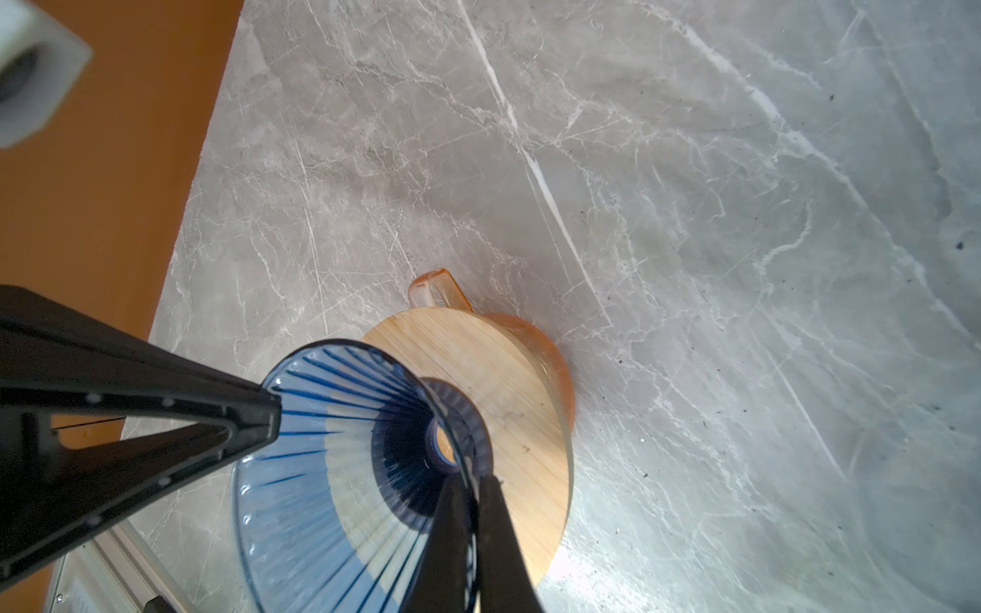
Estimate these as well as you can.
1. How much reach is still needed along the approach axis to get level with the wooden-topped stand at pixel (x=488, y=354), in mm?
54
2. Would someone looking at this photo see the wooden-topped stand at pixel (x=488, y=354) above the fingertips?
yes
